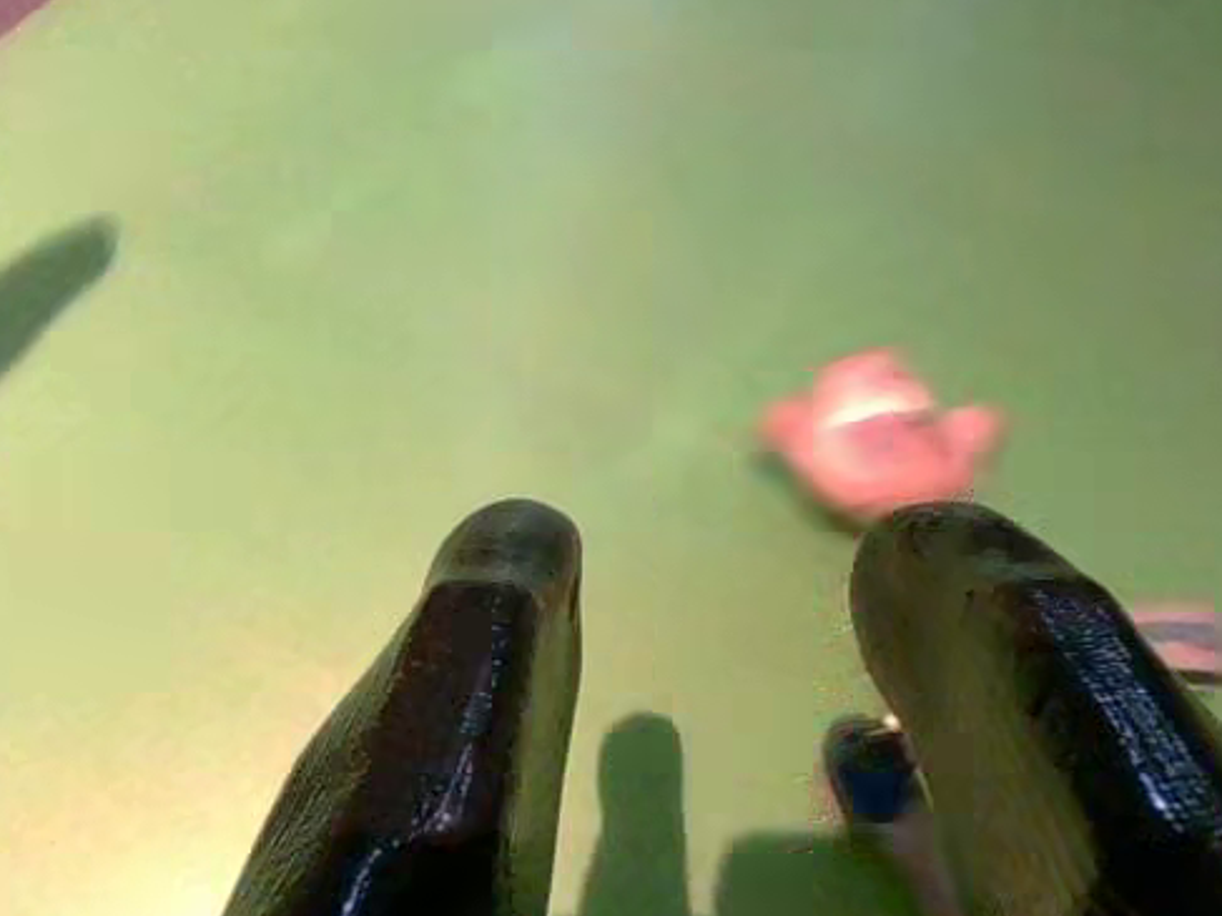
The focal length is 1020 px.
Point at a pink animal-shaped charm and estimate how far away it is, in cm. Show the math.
Pixel: (866, 440)
Edges: (802, 397), (970, 493)
Size in the image = √((970 − 802)² + (493 − 397)²) = 193 px
Actual size ≈ 4.0 cm
Depth = focal length × actual size / size in the image = 1020 × 4.0 / 193 = 21.1 cm
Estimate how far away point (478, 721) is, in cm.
6.5
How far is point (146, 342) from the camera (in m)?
0.210
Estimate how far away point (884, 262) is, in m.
0.254
